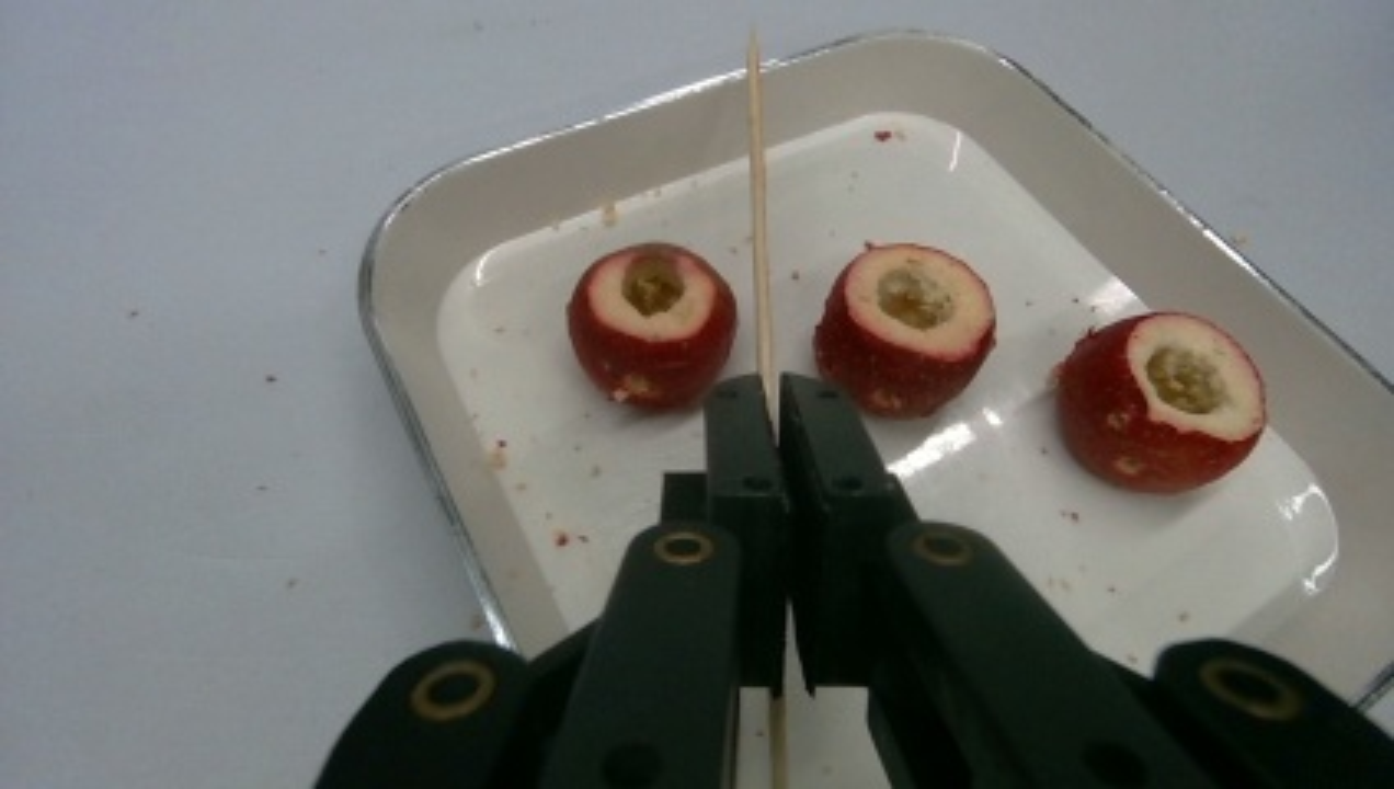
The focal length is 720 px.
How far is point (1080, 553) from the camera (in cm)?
12.2
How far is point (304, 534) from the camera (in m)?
0.117
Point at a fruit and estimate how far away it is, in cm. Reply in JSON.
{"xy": [1158, 386], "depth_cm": 12.3}
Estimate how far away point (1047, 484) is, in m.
0.127
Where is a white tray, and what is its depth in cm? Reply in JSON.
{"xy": [932, 152], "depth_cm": 17.0}
